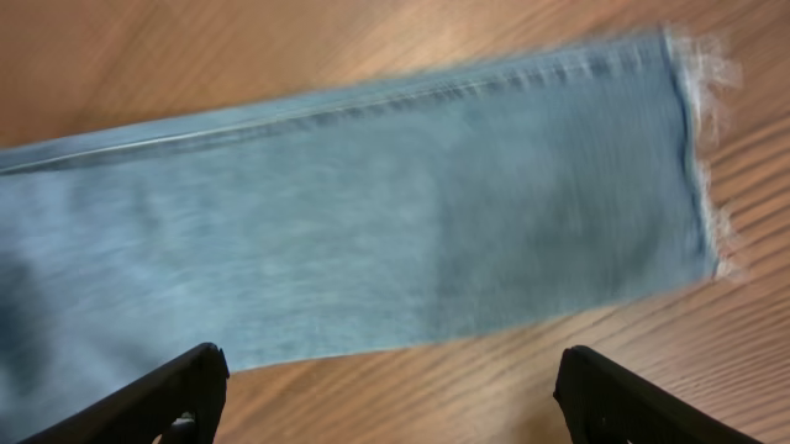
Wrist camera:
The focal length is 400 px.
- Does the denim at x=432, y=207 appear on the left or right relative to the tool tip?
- right
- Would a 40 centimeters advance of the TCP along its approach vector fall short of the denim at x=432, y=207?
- no
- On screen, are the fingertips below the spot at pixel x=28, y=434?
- no
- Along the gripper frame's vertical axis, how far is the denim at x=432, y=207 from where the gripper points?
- down: 2.9 centimeters
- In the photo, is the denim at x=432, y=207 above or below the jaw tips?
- above
